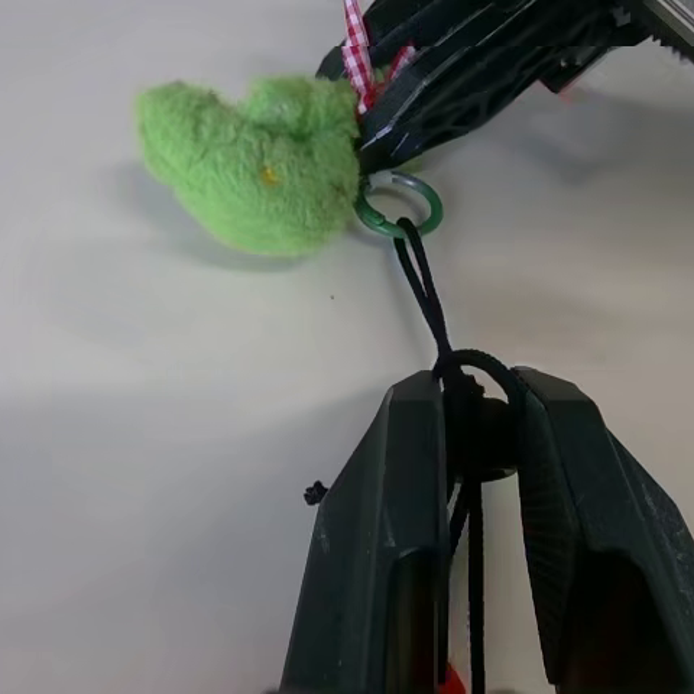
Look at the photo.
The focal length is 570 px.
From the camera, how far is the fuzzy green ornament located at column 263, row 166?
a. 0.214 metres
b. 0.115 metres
b

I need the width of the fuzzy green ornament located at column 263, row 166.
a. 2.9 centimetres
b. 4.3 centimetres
b

